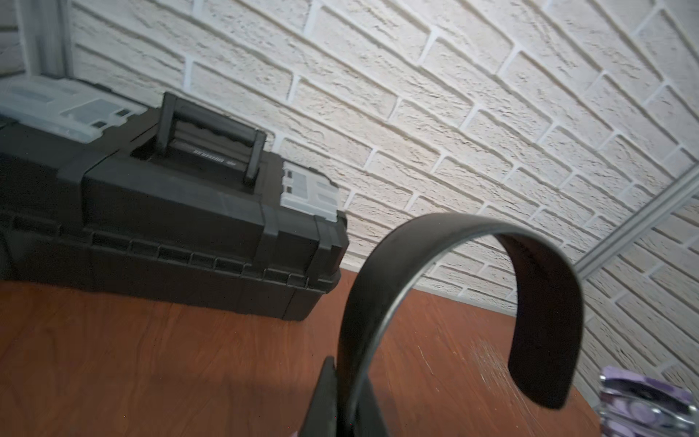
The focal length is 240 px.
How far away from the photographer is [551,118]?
0.485 meters

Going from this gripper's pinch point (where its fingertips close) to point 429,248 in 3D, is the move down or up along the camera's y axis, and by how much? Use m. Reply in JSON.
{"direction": "up", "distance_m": 0.044}

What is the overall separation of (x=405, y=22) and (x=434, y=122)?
161 millimetres

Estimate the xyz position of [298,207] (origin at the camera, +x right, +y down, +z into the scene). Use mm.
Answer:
(-61, -22, 327)

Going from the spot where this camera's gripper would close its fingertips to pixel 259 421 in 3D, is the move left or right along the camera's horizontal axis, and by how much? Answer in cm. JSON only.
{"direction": "left", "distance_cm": 10.1}

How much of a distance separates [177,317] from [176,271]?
77 millimetres

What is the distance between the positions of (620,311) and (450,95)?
706 mm

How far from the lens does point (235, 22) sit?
0.355m

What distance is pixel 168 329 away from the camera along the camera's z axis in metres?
0.321

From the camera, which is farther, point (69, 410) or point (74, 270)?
point (74, 270)

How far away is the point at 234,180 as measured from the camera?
33.1 cm

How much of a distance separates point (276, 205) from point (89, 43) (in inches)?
13.99

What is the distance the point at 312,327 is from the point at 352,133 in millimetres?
333

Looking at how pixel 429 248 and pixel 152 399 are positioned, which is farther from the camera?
pixel 152 399

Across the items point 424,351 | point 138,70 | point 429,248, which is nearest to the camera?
point 429,248

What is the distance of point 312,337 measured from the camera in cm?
40.6

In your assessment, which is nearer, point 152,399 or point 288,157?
point 152,399

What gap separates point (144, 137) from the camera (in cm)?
29.6

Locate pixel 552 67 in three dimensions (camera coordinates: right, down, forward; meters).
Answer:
(0.369, -0.262, 0.433)

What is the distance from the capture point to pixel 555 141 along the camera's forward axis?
514 mm

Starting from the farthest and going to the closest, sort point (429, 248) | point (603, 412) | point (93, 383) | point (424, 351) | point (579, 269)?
point (579, 269)
point (424, 351)
point (93, 383)
point (603, 412)
point (429, 248)

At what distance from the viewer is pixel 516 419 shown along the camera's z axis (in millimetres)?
469

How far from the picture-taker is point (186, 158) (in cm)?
31.7

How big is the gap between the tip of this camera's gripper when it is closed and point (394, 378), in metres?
0.385

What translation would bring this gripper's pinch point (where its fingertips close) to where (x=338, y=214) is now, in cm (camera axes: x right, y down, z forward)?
(-0.8, -6.5, 26.4)

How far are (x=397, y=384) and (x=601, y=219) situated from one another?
695 millimetres

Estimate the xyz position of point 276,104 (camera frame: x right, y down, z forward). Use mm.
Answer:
(-115, -192, 418)
